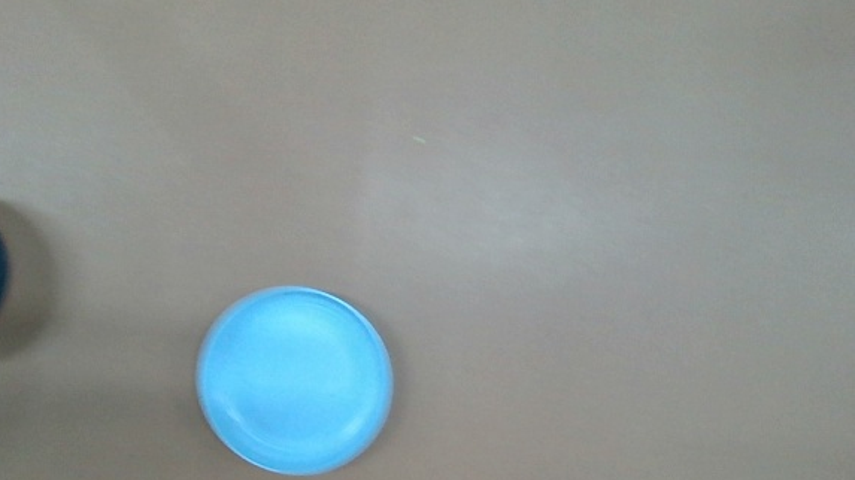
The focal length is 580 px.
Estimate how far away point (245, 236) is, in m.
0.607
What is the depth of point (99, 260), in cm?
61.0
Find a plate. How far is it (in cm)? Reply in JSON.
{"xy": [296, 380], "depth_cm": 62.0}
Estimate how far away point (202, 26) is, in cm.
58.4
